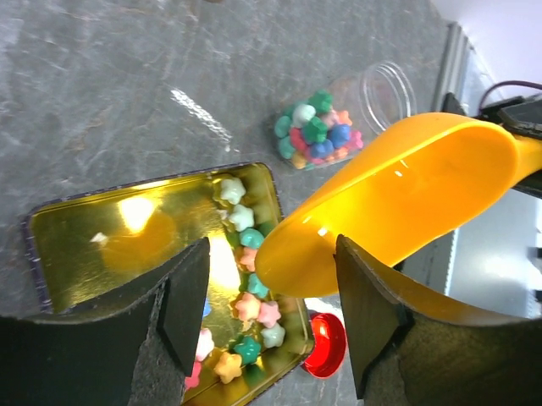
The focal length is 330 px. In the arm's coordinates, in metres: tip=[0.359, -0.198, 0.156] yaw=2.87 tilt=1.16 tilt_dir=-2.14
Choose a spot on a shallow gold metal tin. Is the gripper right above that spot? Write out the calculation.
Shallow gold metal tin: at (102, 244)
Where the gripper would land: (272, 245)
Error right in the image ≈ -0.052 m
Error up in the image ≈ 0.006 m
Image right, in the arm's axes = (cos(yaw), sin(yaw)) = (cos(2.87), sin(2.87)) = (-0.963, 0.268)
Image up, in the arm's axes = (-sin(yaw), cos(yaw)) = (-0.268, -0.963)
Move = error right · image right + error up · image up = -0.052 · (-0.963, 0.268) + 0.006 · (-0.268, -0.963) = (0.048, -0.020) m
Target = tip + move = (0.359, -0.198) + (0.048, -0.020) = (0.407, -0.218) m
Distance to move = √(0.048² + (-0.020)²) = 0.052 m
Lined up (within 0.02 m)? 0.052 ≥ 0.02, so no
